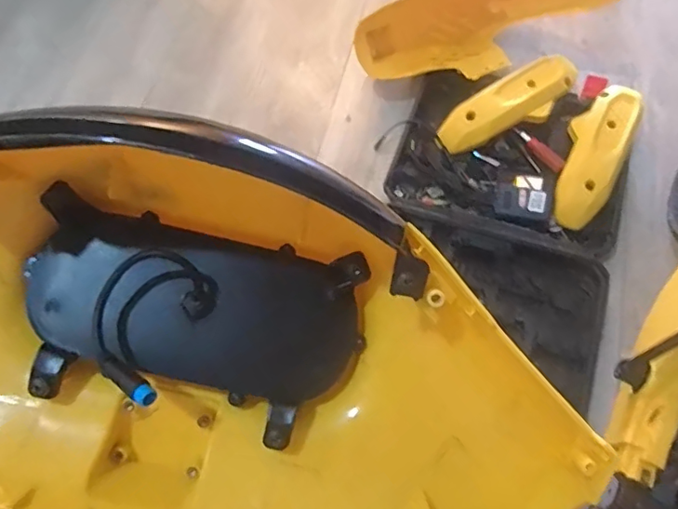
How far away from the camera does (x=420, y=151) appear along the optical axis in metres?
1.025

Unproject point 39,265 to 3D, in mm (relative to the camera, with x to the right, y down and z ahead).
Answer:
(-143, 5, 271)

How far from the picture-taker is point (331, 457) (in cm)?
26.1

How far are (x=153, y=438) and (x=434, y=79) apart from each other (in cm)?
94.1

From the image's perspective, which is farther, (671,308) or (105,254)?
(671,308)

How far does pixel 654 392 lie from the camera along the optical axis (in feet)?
1.856

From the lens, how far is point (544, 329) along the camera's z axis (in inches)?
34.46

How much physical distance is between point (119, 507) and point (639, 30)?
1.306m

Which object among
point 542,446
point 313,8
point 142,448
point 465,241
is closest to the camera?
point 542,446

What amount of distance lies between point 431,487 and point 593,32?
1166 millimetres

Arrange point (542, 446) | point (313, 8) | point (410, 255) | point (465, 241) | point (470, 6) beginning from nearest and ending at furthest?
point (410, 255)
point (542, 446)
point (465, 241)
point (470, 6)
point (313, 8)

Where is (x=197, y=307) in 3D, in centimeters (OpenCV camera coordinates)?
(-6.7, 2.5, 26.3)

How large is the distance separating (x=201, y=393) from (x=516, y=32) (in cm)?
112.7

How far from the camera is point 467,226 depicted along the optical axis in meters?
0.960

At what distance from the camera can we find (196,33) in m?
1.240

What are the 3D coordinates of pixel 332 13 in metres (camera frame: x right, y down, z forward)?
(-0.013, -0.547, 1.226)

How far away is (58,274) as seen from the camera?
0.891 feet

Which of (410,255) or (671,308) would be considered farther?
(671,308)

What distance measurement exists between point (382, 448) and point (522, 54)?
109.4 cm

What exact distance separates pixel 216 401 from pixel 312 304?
0.066 metres

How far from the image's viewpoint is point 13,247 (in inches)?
10.58

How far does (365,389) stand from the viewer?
0.887ft

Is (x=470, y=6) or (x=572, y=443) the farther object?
(x=470, y=6)
